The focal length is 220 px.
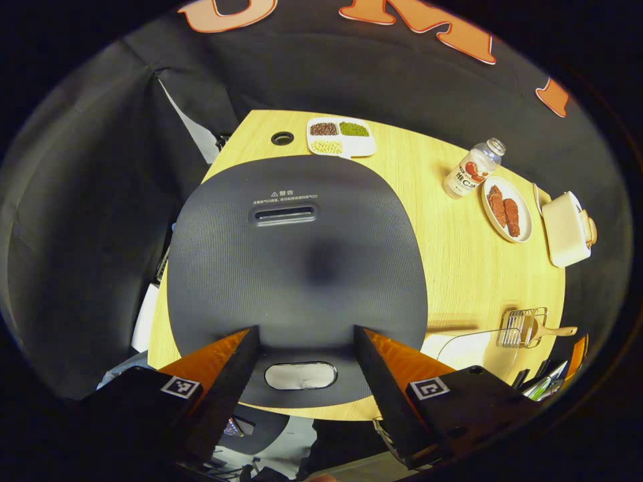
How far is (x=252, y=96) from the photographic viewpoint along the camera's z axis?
0.557 meters

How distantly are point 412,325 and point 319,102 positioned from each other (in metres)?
0.673

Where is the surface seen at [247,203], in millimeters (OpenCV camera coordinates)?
(-67, -39, 185)

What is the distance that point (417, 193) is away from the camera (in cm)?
41.8

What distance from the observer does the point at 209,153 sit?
0.981m

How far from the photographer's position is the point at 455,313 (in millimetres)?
322

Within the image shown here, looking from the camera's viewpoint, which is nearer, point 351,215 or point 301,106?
point 351,215

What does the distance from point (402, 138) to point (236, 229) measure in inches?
20.73

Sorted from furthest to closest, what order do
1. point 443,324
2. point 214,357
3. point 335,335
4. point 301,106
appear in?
point 301,106 → point 443,324 → point 335,335 → point 214,357

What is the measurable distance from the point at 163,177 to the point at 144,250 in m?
0.388

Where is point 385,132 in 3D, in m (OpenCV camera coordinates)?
(0.179, -0.334, 0.495)

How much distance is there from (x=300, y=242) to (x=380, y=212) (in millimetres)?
79

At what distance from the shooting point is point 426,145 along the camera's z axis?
48.3cm

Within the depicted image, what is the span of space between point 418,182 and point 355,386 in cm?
45.0

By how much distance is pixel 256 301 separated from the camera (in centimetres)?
15.6

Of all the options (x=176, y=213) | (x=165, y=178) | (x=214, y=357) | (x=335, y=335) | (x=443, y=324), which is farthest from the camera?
(x=176, y=213)

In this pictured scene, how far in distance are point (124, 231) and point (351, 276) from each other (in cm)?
88.4

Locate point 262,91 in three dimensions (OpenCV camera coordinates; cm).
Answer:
(-18.1, -55.9, 51.9)

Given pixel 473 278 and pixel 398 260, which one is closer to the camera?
pixel 398 260

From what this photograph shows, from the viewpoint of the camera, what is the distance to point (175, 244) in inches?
6.60

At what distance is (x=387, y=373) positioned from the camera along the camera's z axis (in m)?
0.091

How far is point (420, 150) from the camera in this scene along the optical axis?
1.551 feet

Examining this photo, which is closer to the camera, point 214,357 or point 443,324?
point 214,357
